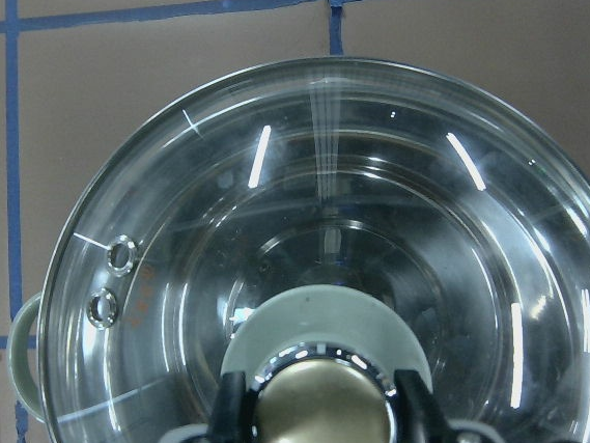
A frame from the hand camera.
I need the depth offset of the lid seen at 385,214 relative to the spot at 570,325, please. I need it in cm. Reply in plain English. It's 4.4 cm farther away.
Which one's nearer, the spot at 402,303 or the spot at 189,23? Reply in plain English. The spot at 402,303.
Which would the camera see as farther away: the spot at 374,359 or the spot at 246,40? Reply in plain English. The spot at 246,40 lies farther out.
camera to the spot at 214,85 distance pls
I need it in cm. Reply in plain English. Depth: 20.2 cm.
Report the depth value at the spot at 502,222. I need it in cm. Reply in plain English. The camera is 22.1 cm from the spot at 502,222.
